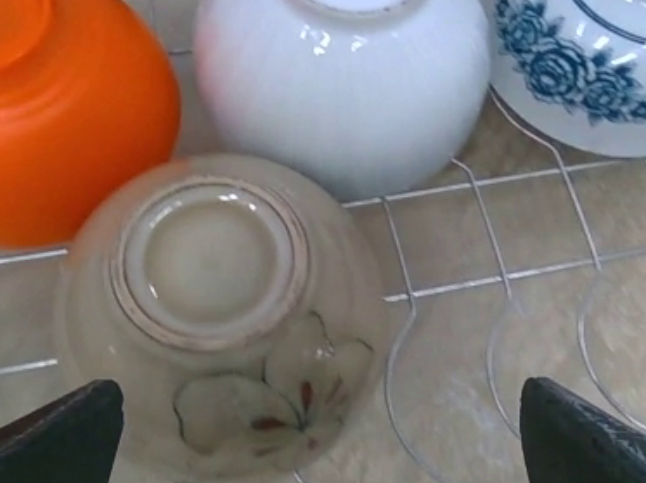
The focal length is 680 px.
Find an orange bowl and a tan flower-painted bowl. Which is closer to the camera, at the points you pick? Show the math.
Orange bowl: pixel (19, 92), depth ~ 20.5 cm
Tan flower-painted bowl: pixel (219, 291), depth ~ 18.1 cm
Compare the depths: 18.1 < 20.5
Closer to the camera: tan flower-painted bowl
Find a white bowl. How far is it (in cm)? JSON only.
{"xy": [622, 0], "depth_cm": 24.5}
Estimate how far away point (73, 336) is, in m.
0.191
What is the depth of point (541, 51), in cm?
25.9
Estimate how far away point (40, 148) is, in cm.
21.2
